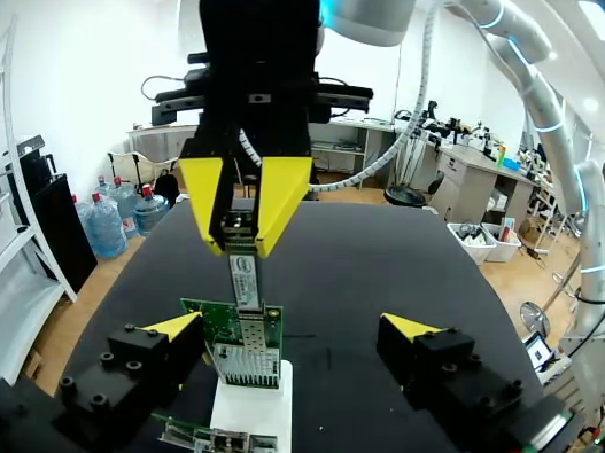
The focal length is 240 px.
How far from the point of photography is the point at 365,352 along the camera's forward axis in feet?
0.87

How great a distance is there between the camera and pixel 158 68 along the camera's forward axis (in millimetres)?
2136

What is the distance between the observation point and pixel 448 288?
36.1 cm

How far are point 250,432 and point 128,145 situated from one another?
9.279 ft

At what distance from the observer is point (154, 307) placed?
0.942 feet

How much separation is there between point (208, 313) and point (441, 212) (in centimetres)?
202.2

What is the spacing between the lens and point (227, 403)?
0.19m

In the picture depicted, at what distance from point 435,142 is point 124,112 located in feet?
10.00

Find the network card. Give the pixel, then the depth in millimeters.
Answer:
(239,343), 156 millimeters

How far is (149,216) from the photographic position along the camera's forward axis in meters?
1.29

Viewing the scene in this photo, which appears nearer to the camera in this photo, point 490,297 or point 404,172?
point 490,297

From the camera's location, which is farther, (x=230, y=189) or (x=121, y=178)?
(x=121, y=178)

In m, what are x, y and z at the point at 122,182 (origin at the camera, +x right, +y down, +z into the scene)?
(-1.460, -0.362, 1.543)

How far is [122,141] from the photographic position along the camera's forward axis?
190.7 cm

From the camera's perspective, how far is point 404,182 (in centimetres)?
234.8

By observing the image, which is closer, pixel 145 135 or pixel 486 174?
pixel 486 174

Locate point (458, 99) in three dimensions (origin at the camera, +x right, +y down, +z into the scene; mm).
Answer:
(1977, -1588, 2246)

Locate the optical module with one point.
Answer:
[245, 281]

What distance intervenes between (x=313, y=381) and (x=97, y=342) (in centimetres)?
29.4
